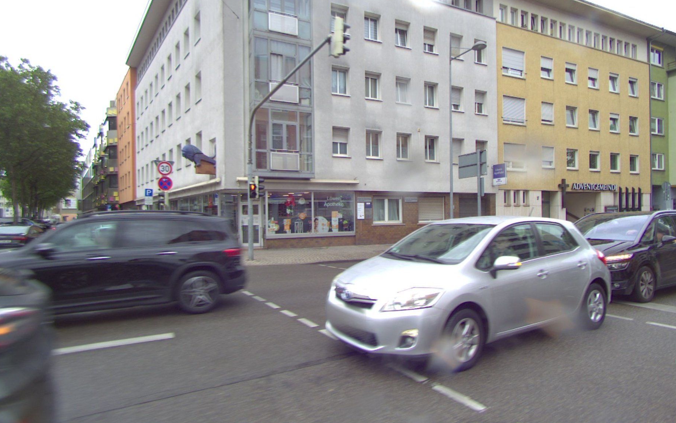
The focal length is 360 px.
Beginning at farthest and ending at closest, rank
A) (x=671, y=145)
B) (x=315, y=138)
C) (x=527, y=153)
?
(x=671, y=145) → (x=527, y=153) → (x=315, y=138)

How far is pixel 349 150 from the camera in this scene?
60.8 feet

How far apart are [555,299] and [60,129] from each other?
1873 inches

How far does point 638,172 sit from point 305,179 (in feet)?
94.7

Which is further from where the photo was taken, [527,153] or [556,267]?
[527,153]

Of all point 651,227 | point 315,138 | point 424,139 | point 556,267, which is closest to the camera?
point 556,267

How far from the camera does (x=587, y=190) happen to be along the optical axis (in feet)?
91.9

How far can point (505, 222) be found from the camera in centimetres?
2334

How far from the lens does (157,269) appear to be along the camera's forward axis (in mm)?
5819

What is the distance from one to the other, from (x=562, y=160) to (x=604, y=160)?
20.0 feet

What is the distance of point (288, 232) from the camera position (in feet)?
58.4

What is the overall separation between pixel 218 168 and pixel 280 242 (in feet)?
14.1

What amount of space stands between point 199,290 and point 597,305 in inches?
238

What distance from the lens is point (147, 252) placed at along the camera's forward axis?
20.1 feet

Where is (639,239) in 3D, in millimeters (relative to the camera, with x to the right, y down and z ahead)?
(5826, 520, 6972)

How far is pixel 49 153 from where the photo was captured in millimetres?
38716

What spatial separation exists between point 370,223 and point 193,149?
33.1 feet

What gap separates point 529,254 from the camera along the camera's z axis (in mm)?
4636

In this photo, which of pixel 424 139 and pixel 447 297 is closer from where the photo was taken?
pixel 447 297

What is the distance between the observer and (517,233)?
15.0 ft

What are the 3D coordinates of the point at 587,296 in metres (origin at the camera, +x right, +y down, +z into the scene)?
(3.36, 1.10, 4.86)

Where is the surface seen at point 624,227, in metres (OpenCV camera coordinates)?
(6.90, 0.38, 8.73)

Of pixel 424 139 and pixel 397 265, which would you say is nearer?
pixel 397 265
